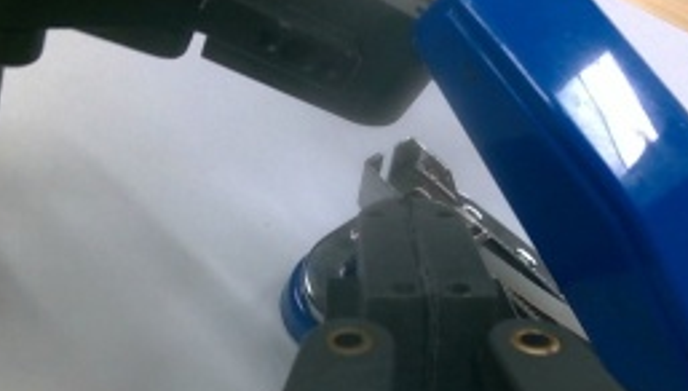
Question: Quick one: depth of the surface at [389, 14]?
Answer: 3.7 inches

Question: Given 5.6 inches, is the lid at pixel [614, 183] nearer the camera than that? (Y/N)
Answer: Y

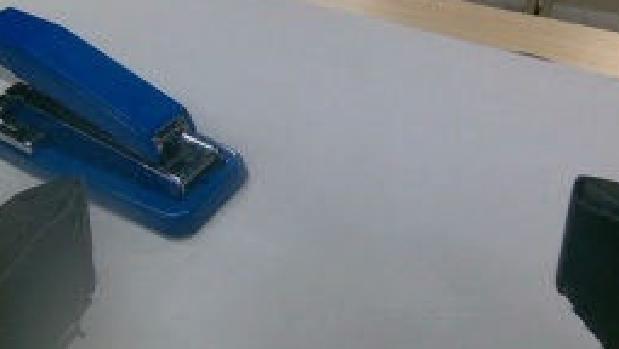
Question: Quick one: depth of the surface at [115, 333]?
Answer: 6.9 inches

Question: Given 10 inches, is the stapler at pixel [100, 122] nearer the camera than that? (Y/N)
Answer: Y

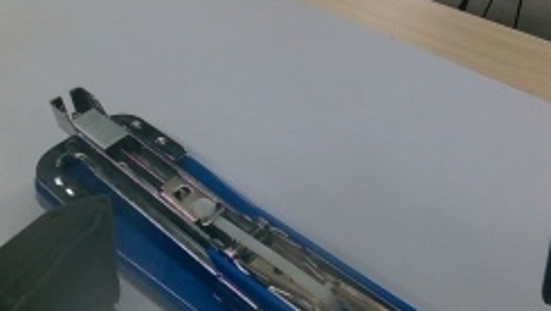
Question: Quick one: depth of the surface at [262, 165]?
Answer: 9.1 inches

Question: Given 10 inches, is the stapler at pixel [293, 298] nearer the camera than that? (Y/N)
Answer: Y

